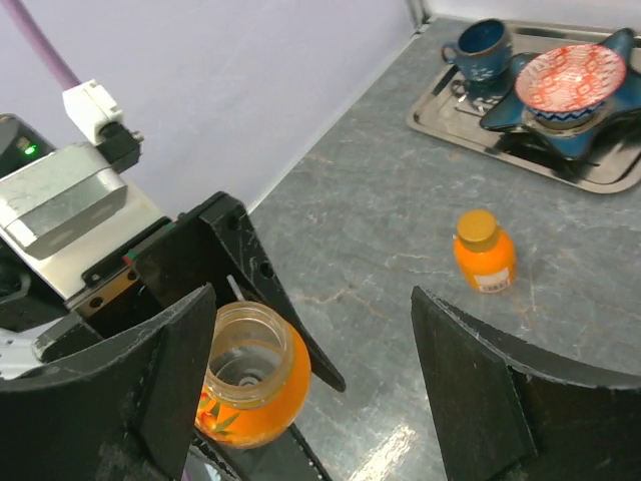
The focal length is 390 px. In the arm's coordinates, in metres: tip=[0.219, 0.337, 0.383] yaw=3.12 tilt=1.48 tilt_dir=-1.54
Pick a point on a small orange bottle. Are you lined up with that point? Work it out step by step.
Small orange bottle: at (483, 251)
Going straight down, the gripper lands at: (470, 431)
Error right in the image ≈ 0.062 m
Error up in the image ≈ 0.154 m
Image right, in the arm's axes = (cos(yaw), sin(yaw)) = (cos(3.12), sin(3.12)) = (-1.000, 0.022)
Image up, in the arm's axes = (-sin(yaw), cos(yaw)) = (-0.022, -1.000)
Move = error right × image right + error up × image up = 0.062 × (-1.000, 0.022) + 0.154 × (-0.022, -1.000) = (-0.065, -0.153) m
Goal = tip + move = (0.219, 0.337) + (-0.065, -0.153) = (0.154, 0.184) m
Length of the move = √((-0.065)² + (-0.153)²) = 0.166 m
Lined up (within 0.02 m)? 0.166 ≥ 0.02, so no
